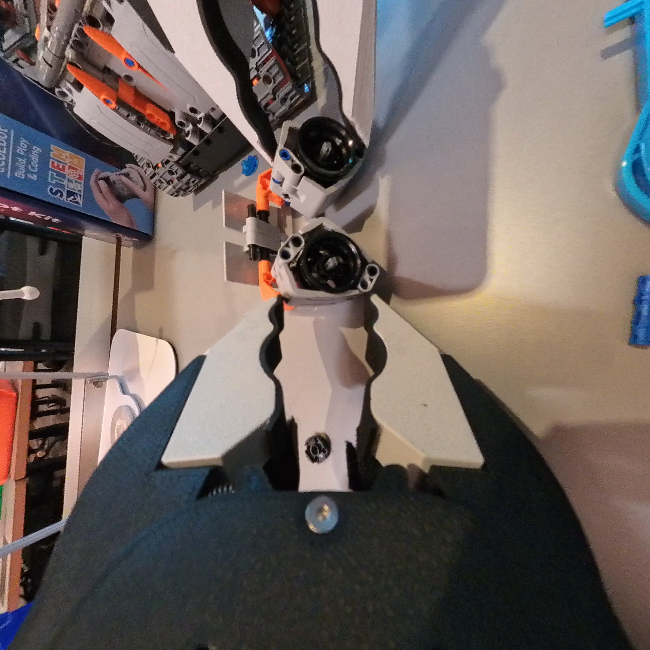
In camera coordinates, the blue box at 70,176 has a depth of 25.6 cm.
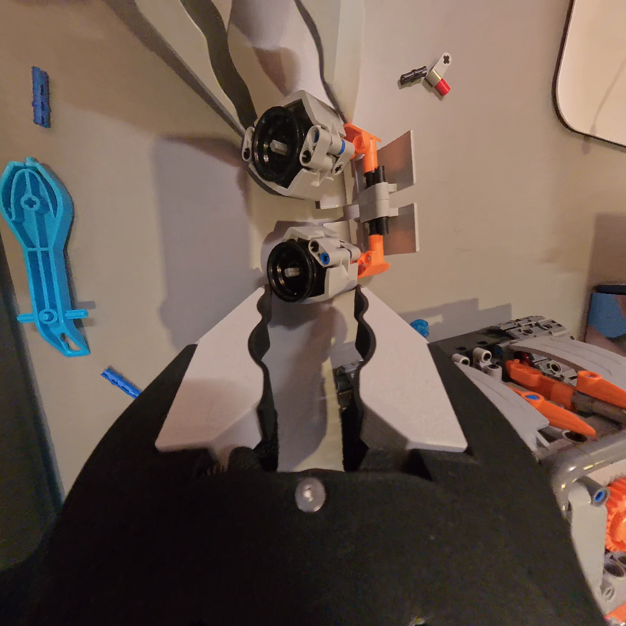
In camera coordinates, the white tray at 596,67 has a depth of 18.9 cm.
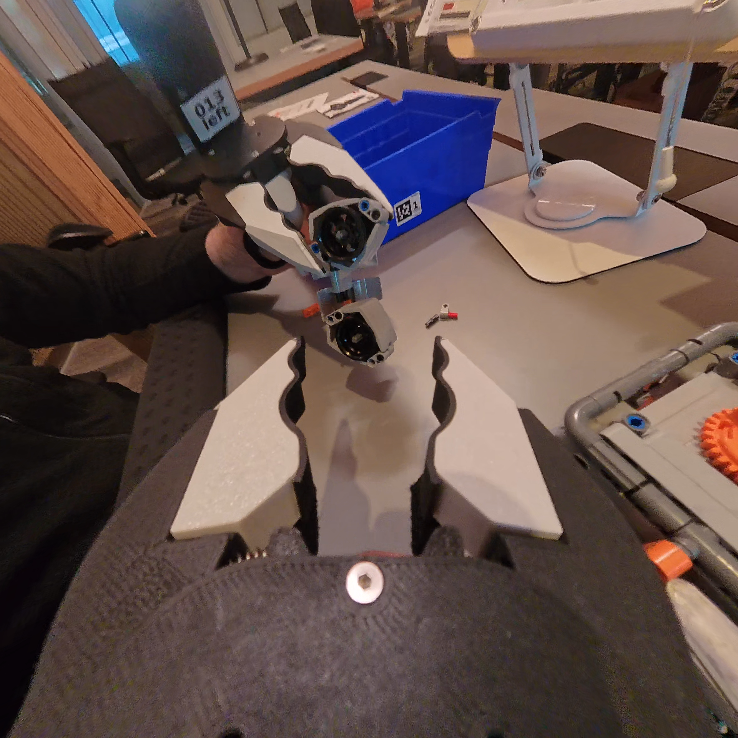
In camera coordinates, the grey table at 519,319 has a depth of 29.5 cm.
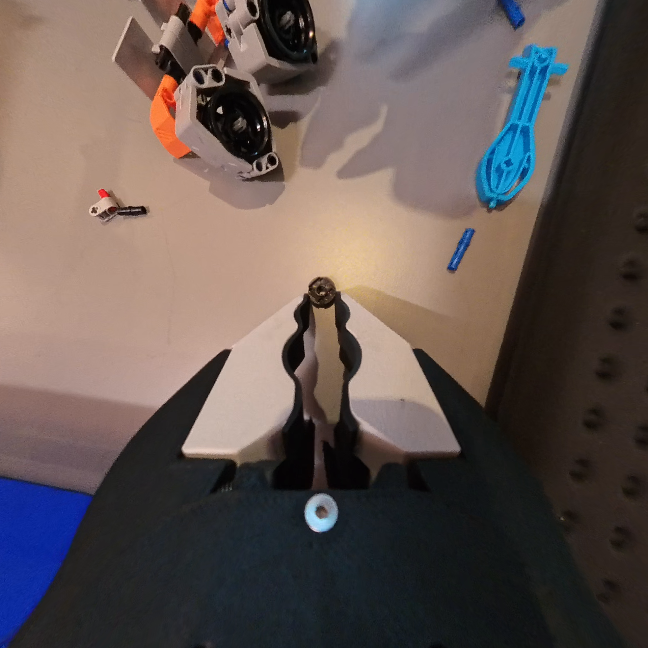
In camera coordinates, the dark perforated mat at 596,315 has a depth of 12.2 cm.
